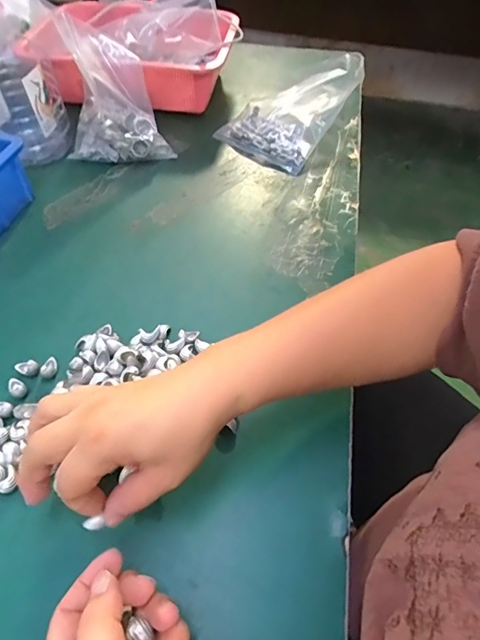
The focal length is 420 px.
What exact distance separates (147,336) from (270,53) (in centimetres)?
64.4

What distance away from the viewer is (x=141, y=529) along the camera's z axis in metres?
0.294

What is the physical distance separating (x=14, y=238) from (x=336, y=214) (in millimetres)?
368

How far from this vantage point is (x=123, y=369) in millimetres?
342

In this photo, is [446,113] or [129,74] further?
[446,113]

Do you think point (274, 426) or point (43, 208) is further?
point (43, 208)

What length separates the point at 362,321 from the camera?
0.286 metres

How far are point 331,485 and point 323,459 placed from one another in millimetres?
19

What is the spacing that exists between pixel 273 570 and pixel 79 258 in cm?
34.8

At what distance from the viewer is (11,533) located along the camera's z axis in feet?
0.973

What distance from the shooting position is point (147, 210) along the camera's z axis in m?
0.503

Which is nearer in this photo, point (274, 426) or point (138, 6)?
point (274, 426)

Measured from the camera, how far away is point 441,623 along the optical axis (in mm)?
180

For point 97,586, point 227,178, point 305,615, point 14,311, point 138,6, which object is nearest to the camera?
point 97,586

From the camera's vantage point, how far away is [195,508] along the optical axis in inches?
11.97

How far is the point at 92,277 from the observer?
441mm

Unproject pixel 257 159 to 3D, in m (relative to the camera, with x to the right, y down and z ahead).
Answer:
(0.024, -0.216, 0.570)

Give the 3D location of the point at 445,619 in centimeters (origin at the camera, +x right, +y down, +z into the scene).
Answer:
(8.7, 12.7, 18.0)

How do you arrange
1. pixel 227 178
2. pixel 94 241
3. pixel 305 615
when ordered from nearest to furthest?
pixel 305 615
pixel 94 241
pixel 227 178

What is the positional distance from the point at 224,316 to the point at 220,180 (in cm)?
21.7

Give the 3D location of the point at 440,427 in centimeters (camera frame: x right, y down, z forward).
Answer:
(23.6, 12.7, 50.0)

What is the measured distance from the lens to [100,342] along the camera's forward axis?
37.5 centimetres

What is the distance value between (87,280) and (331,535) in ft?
1.067
